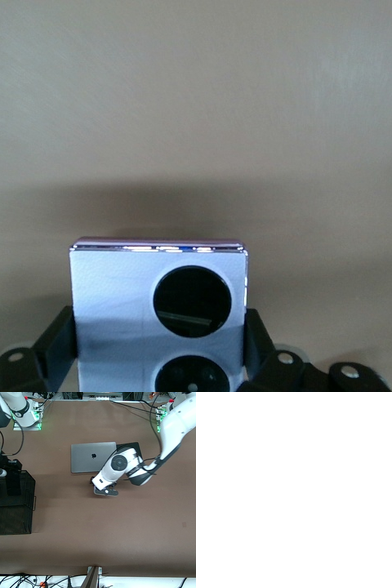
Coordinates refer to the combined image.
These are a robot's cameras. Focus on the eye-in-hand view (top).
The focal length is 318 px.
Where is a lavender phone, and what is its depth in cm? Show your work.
Pixel: (159, 303)
Opposite edges: (74, 314), (244, 314)
Apparent size = 244 - 74 = 170 px
Actual size ≈ 7.0 cm
Depth = focal length × actual size / apparent size = 318 × 7.0 / 170 = 13.1 cm
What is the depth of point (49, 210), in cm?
17.3
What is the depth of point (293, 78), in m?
0.193
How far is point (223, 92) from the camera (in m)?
0.185
